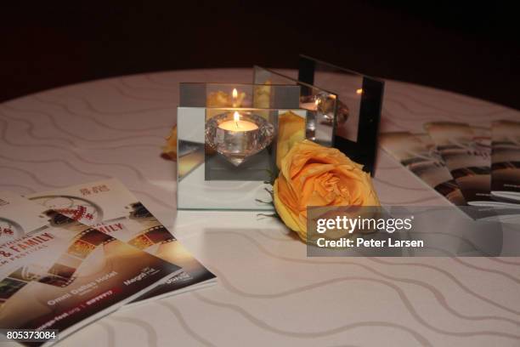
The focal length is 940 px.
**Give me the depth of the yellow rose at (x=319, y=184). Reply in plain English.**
It's roughly 0.824 meters from the lens.

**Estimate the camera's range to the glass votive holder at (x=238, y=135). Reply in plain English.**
0.869 meters from the camera.

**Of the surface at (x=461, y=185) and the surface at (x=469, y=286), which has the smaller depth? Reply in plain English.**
Closer: the surface at (x=469, y=286)

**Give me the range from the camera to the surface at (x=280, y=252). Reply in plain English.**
The depth is 0.838 meters.

